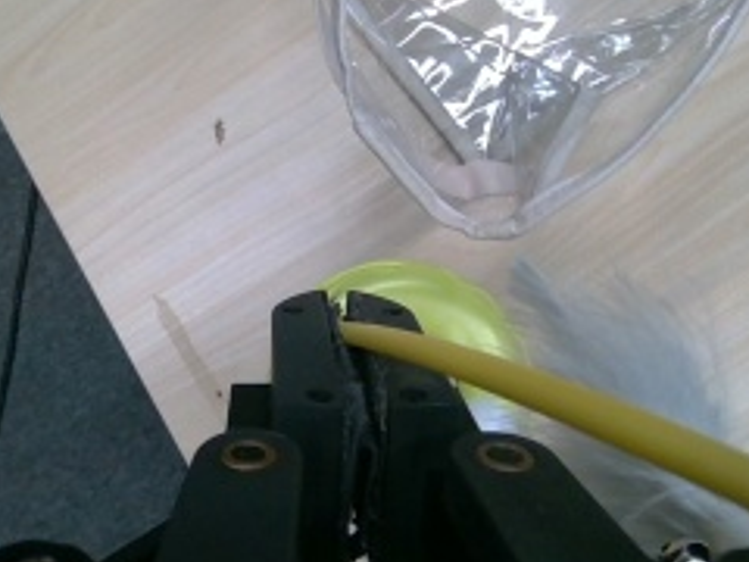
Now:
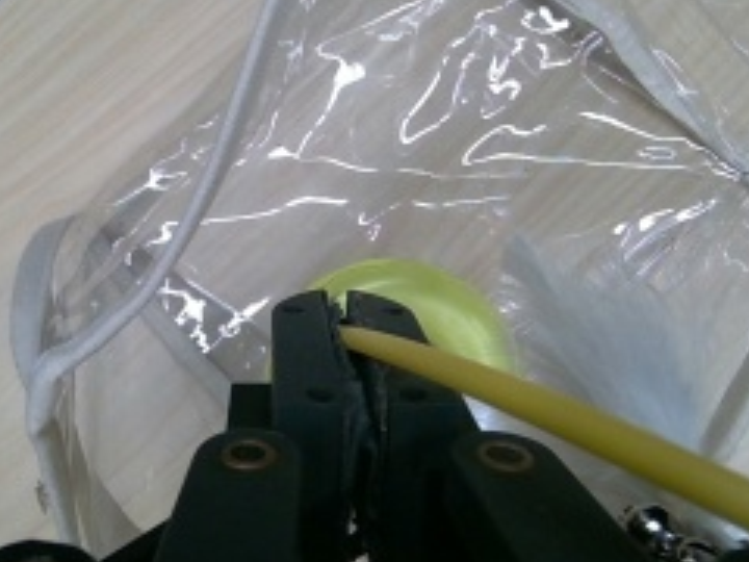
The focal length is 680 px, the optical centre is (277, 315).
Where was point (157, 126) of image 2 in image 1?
out of view
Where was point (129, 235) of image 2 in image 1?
out of view
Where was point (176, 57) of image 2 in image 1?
out of view
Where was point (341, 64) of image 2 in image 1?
out of view
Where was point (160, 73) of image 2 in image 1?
out of view
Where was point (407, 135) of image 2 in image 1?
out of view
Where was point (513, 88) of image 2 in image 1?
out of view
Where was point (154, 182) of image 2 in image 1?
out of view
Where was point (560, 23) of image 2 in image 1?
out of view
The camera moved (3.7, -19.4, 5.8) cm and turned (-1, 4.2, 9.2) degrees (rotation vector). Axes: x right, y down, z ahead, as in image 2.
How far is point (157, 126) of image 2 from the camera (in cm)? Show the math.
In image 1: out of view, so can't triangulate
Estimated depth ≈ 34.2 cm
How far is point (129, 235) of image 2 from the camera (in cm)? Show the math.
In image 1: out of view, so can't triangulate
Estimated depth ≈ 33.4 cm
